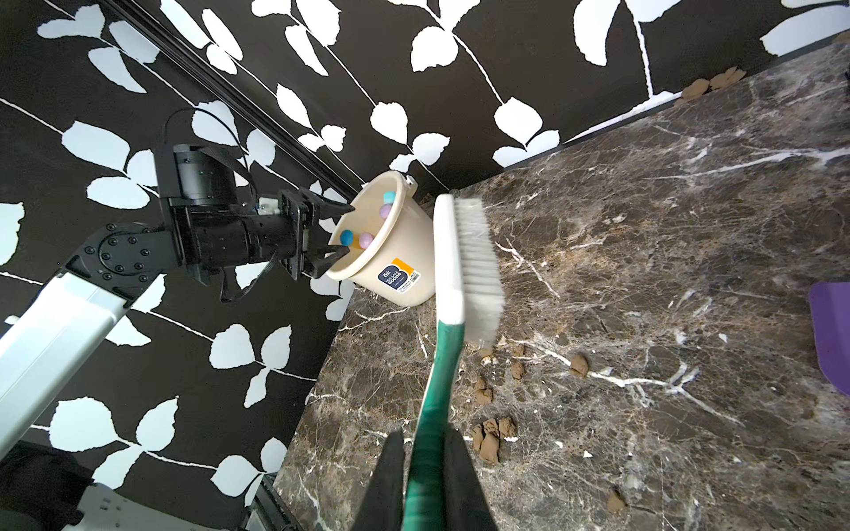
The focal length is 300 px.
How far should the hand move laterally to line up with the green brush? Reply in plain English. The left/right displacement of the green brush relative to the tool tip is 2cm to the right.
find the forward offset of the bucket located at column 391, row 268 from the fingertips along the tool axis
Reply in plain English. The forward offset of the bucket from the gripper's fingertips along the tool axis is 39cm.
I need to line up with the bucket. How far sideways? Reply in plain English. Measured left/right from the fingertips, the bucket sits 5cm to the left.
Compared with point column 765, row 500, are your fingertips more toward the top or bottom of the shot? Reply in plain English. The fingertips are nearer the top of the shot than point column 765, row 500.
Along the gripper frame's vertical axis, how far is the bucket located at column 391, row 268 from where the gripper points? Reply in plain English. The up/down offset of the bucket located at column 391, row 268 from the tool axis, in the end effector's frame, is 13cm down.
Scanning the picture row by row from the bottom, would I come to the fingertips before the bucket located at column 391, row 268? Yes.
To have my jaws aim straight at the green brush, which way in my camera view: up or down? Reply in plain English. In the gripper's camera frame, the direction toward the green brush is up.
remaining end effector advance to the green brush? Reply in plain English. Projected onto the approach axis, the distance from the fingertips to the green brush comes to 4cm.
